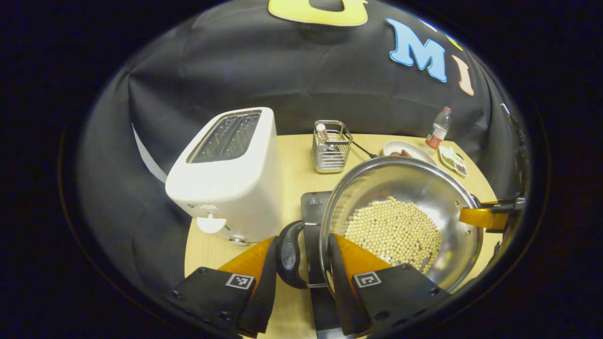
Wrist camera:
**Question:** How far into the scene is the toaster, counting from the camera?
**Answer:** 13.6 cm

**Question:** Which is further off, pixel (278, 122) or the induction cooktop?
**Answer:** pixel (278, 122)

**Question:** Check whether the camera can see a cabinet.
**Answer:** no

